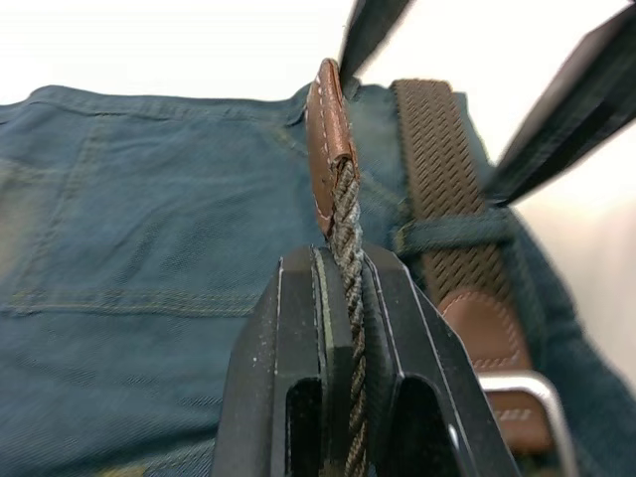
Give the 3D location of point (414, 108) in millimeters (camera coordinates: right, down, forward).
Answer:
(56, -74, 227)

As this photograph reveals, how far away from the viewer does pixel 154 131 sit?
27.4cm

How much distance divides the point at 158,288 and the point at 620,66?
196 mm

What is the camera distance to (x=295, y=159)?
0.832 ft

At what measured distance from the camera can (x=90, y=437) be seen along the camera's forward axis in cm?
15.4

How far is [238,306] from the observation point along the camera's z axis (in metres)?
0.192

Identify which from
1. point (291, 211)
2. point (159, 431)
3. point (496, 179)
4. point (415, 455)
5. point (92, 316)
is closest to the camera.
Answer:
point (415, 455)

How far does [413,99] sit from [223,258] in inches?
5.65

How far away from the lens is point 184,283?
20.0 centimetres

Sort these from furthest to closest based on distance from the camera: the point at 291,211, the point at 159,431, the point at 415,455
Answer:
the point at 291,211 > the point at 159,431 > the point at 415,455

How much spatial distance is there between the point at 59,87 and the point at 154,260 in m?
0.184

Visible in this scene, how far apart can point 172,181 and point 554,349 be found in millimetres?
224

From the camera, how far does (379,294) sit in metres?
0.068

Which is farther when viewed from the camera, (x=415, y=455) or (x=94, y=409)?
(x=94, y=409)

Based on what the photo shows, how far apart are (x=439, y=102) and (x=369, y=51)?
12.2 cm

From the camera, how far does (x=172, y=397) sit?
166 millimetres

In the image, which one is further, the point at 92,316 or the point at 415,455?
the point at 92,316

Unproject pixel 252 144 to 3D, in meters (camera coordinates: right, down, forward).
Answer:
(-0.044, -0.062, 0.265)

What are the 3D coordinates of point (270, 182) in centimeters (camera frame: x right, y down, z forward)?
(-2.9, -3.4, 24.3)

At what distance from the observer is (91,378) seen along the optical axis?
0.563 ft

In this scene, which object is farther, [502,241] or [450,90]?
[450,90]

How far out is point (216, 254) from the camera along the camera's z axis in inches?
8.31

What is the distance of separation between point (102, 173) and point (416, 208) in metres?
0.198
